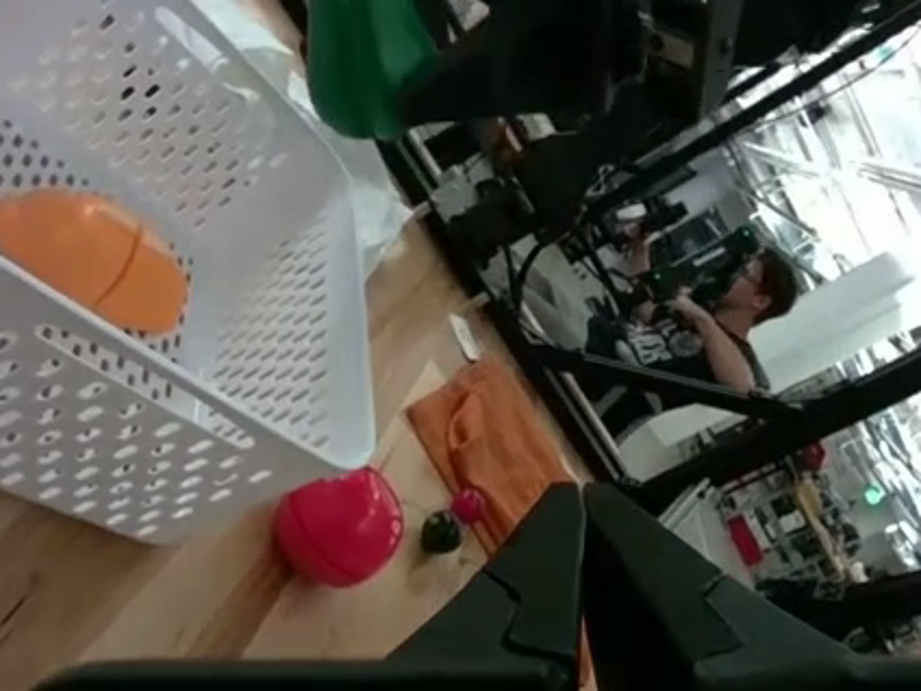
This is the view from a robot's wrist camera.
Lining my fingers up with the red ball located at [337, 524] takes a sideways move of 0.091 m left.
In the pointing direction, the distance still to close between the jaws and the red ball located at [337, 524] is 0.162 m.
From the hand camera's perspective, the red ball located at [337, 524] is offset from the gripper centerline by 0.095 m down.
